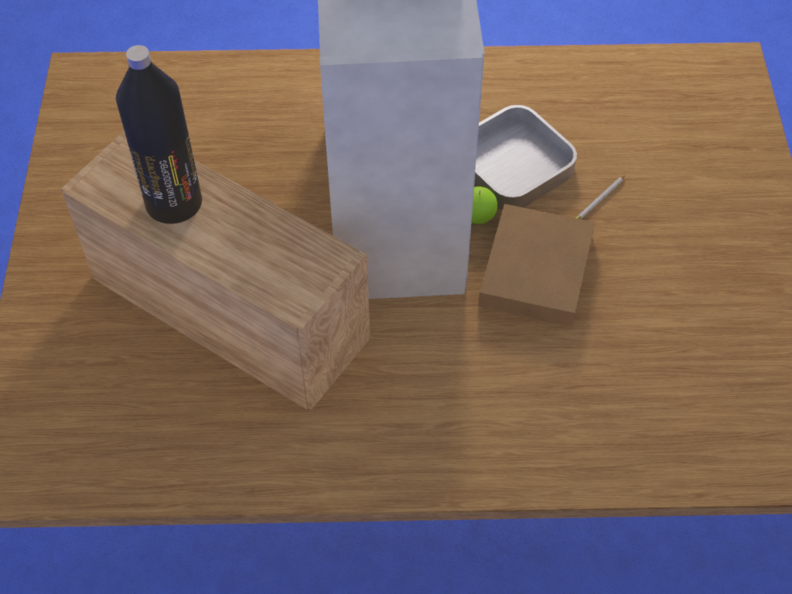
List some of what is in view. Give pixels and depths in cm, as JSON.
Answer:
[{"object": "box", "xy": [537, 264], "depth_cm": 202.2}, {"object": "pencil", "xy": [600, 198], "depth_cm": 214.6}]

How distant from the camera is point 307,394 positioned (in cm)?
187.6

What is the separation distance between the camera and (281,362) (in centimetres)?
183.7

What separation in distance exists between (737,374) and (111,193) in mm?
1039

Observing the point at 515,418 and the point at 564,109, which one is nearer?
the point at 515,418

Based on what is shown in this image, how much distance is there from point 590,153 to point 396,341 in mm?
546

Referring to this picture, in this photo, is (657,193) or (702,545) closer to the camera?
(657,193)

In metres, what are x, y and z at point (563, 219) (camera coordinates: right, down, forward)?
(0.290, -0.135, 2.078)

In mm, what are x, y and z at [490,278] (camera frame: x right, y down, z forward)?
(158, -32, 2006)

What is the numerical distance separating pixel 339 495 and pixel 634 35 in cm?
196.0

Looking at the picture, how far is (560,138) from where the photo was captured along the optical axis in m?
2.190

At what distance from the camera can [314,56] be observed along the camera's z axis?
2.367m

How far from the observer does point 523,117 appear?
2251 millimetres

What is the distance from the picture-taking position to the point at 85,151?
87.62 inches

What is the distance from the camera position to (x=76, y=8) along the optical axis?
133.36 inches

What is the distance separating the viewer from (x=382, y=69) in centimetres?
159.6

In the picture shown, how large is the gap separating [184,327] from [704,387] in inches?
33.50

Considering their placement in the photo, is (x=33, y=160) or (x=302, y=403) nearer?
(x=302, y=403)
